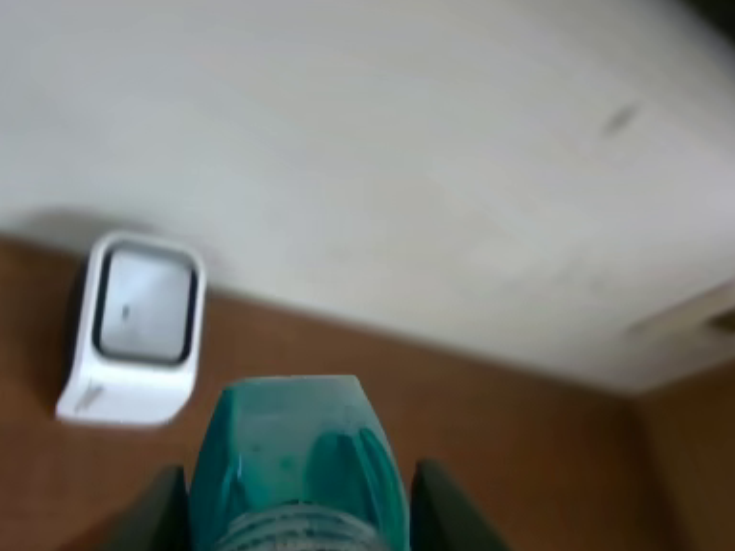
* **the scanner grasp width (centimetres):** 8.9
* **est. length of the scanner (centimetres):** 14.0
